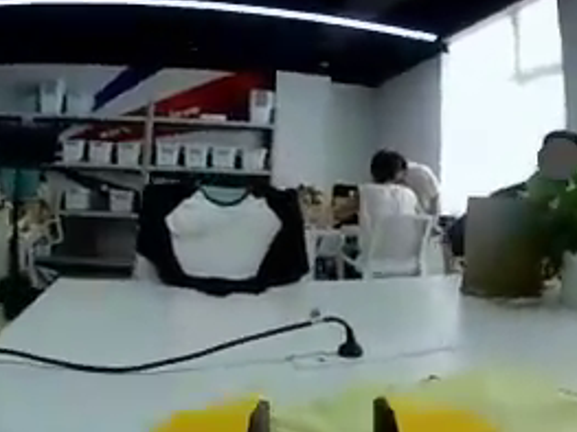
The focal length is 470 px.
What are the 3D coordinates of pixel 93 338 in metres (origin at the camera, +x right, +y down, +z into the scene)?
(-0.308, 0.193, 0.661)

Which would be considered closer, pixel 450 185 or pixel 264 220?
pixel 264 220

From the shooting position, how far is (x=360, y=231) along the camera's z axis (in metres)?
3.067

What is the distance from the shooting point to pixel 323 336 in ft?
2.498

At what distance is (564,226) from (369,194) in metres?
2.166

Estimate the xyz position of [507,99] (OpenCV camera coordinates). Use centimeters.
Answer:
(182.7, -96.8, 346.1)

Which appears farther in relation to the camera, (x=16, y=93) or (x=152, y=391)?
(x=16, y=93)

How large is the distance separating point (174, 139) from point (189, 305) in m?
4.510

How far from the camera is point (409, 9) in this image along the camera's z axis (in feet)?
12.716

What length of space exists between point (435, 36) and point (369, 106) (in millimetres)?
1751

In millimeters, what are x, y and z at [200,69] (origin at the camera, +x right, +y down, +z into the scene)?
(-1107, -1800, 5437)

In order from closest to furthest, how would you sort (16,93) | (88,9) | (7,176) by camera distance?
(7,176), (88,9), (16,93)

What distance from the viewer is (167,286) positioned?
111.6 cm

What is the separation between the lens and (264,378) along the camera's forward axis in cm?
56.9

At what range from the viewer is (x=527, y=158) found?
10.616 feet

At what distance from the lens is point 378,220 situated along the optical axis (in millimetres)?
2935

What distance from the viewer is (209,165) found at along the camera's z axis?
521.7cm

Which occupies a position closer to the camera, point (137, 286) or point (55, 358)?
point (55, 358)

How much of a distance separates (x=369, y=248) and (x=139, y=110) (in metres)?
3.577

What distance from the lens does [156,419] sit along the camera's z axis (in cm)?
43.1

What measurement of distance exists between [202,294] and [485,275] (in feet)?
2.278

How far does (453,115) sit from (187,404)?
14.206 feet

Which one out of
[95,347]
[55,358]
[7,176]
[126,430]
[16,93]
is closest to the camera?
[126,430]
